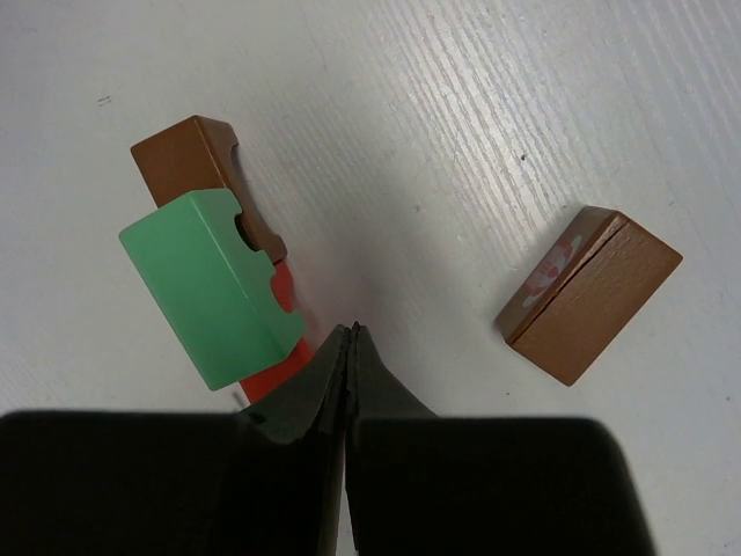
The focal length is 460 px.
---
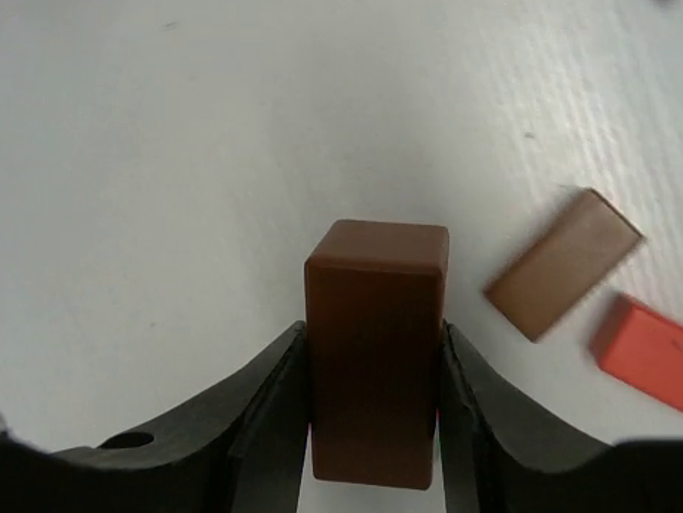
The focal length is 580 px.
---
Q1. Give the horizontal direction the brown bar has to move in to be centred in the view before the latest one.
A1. right

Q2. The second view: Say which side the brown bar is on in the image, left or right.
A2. right

